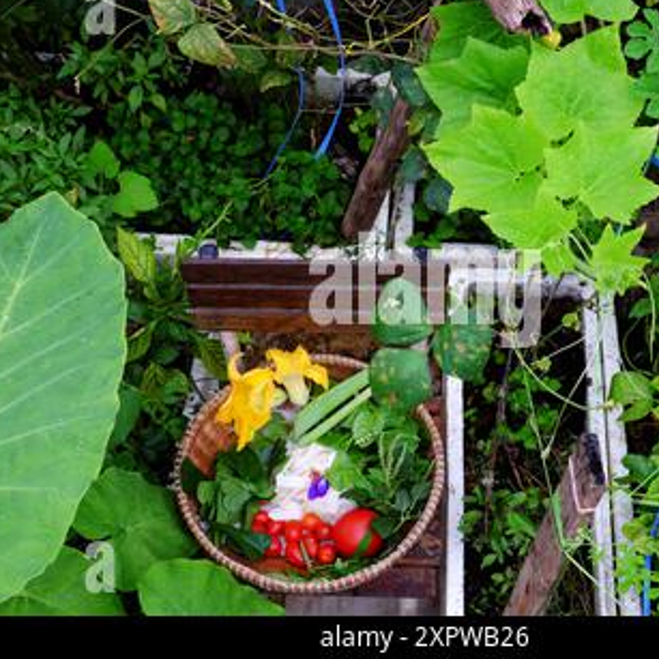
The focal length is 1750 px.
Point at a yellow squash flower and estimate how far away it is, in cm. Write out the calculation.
Position in the image: (247, 400)
Edges: (239, 355), (239, 449)
Apparent size = 449 - 355 = 94 px
Actual size ~ 11.8 cm
Distance = focal length * actual size / apparent size = 1750 * 11.8 / 94 = 219.7 cm
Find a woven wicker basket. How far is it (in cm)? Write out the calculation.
Position in the image: (269, 572)
Edges: (174, 481), (432, 516)
Apparent size = sqrt((432 - 174)**2 + (516 - 481)**2) = 260 px
Actual size ~ 34.6 cm
Distance = focal length * actual size / apparent size = 1750 * 34.6 / 260 = 232.9 cm
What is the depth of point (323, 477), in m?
2.31
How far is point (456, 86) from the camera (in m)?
1.93
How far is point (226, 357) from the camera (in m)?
2.37
